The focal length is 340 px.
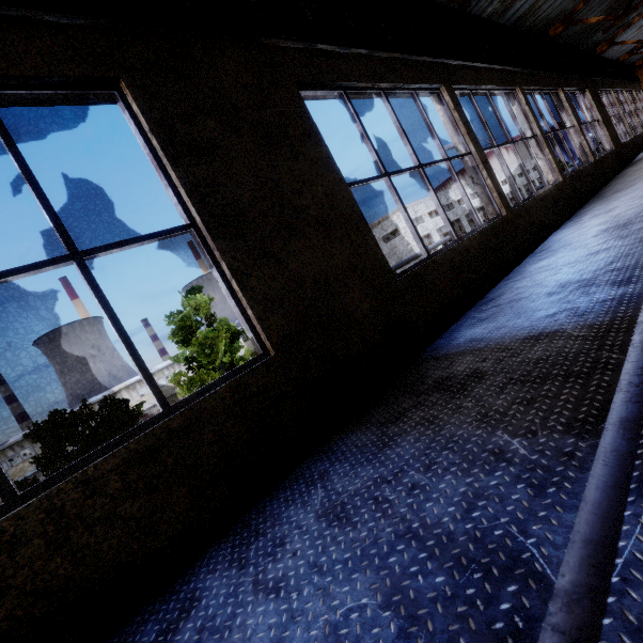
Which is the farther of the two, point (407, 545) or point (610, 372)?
point (610, 372)

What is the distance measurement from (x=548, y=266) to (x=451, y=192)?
52.9 m

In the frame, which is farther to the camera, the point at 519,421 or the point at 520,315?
the point at 520,315

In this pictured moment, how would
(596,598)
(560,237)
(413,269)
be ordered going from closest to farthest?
(596,598)
(413,269)
(560,237)

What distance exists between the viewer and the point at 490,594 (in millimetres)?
1116

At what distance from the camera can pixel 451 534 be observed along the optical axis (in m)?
1.42

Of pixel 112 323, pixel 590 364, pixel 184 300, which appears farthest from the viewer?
pixel 184 300

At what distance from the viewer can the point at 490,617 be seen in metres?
1.05

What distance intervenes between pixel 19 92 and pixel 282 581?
3.66m

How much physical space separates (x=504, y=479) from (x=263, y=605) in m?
1.28

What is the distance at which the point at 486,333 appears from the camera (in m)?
3.59

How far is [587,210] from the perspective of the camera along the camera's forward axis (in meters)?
8.15

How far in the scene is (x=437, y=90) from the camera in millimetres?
6338

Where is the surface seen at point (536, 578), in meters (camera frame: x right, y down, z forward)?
(0.70, 0.83, 1.09)

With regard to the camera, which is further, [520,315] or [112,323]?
[520,315]

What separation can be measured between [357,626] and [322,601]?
24cm

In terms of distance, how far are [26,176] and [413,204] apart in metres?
47.0

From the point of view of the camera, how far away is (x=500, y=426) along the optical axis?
1953 mm

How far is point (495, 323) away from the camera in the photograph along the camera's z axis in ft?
12.4

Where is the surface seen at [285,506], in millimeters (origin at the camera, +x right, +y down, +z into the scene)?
(-249, 1281, 2338)

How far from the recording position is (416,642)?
1093 millimetres

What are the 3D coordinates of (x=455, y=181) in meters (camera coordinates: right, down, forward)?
(2.31, -2.42, 5.94)

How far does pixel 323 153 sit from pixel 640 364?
3.96 m
